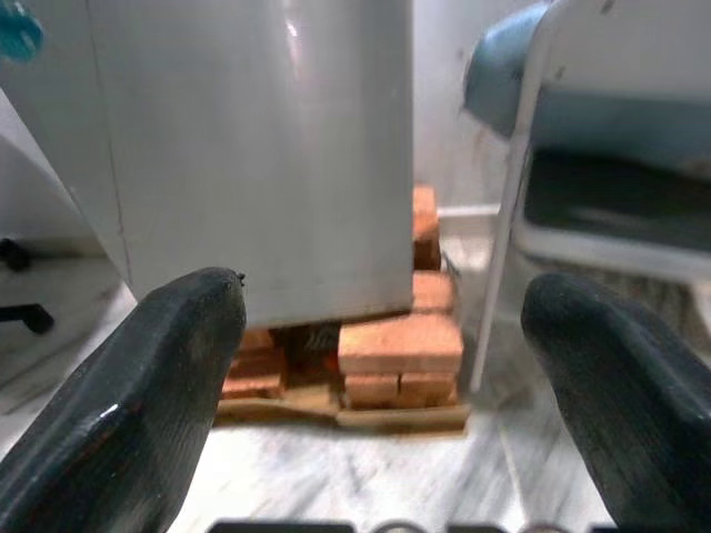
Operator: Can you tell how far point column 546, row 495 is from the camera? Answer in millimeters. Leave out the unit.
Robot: 740
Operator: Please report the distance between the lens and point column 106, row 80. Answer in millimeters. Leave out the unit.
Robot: 493
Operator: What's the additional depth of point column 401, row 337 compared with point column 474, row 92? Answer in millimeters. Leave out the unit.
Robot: 169
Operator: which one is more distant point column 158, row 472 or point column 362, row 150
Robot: point column 362, row 150
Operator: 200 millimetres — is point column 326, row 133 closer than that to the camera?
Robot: No.
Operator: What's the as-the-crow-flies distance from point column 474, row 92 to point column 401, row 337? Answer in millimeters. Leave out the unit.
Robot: 402
